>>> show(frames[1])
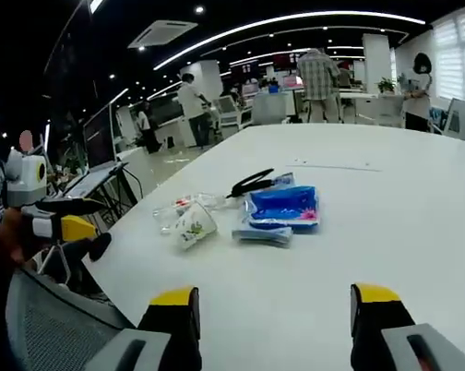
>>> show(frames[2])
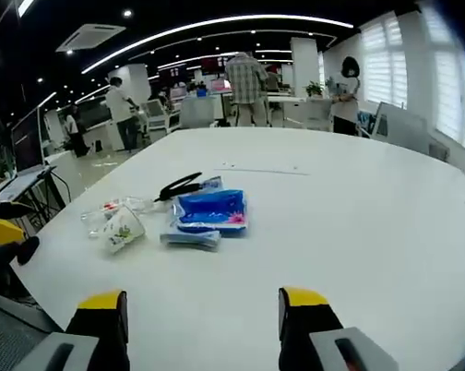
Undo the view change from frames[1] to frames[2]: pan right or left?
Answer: left
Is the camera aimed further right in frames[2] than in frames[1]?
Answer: yes
